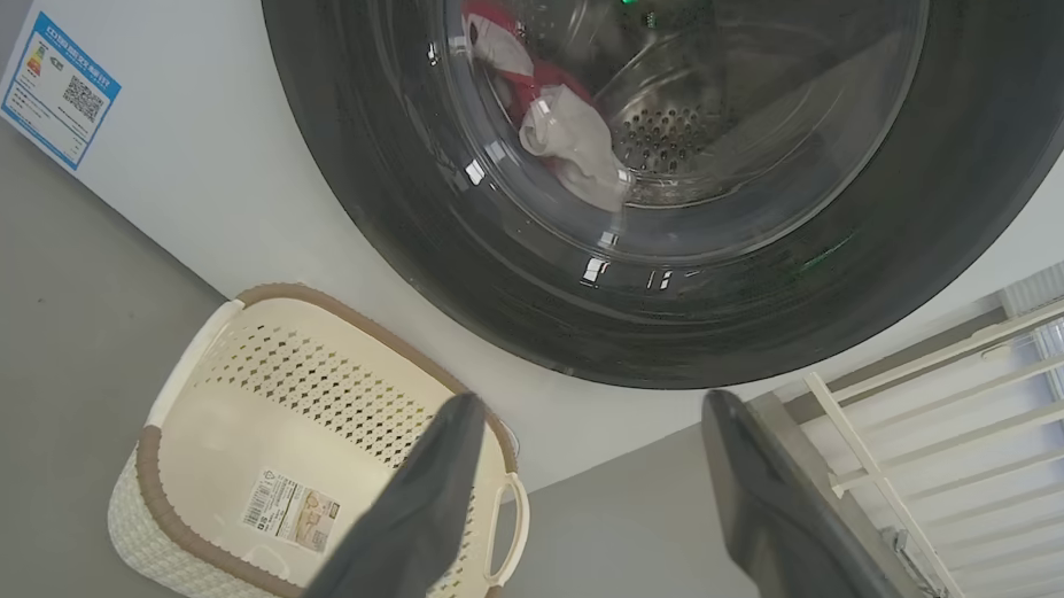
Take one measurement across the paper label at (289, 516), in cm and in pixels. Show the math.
Actual span: about 5.2 cm
Endpoints: (281, 539), (302, 484)
Span in the image = sqrt((302 - 281)^2 + (539 - 484)^2) = 59 px
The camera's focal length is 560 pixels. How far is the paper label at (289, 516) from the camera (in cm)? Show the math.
Depth = focal length * actual span / span in the image = 560 * 5.2 / 59 = 49.4 cm
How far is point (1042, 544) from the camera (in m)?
1.90
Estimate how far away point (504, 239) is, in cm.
42.4
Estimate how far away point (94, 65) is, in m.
0.40
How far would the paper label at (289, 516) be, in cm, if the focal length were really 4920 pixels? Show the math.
Depth = focal length * actual span / span in the image = 4920 * 5.2 / 59 = 433.6 cm
